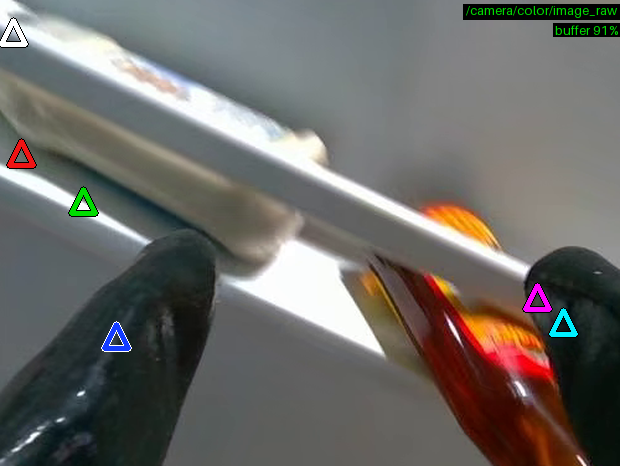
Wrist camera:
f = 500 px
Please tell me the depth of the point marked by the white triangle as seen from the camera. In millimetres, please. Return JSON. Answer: {"value_mm": 156}
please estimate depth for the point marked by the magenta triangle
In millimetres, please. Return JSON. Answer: {"value_mm": 96}
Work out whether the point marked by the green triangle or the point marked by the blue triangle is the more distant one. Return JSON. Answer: {"value": "point marked by the green triangle"}
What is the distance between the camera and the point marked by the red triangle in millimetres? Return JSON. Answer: {"value_mm": 183}
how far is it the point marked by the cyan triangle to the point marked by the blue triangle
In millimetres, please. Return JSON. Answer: {"value_mm": 73}
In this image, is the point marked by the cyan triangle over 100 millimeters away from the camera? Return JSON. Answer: {"value": false}
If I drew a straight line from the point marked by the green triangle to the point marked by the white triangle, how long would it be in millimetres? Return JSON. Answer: {"value_mm": 55}
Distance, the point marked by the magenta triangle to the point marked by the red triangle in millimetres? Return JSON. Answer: {"value_mm": 176}
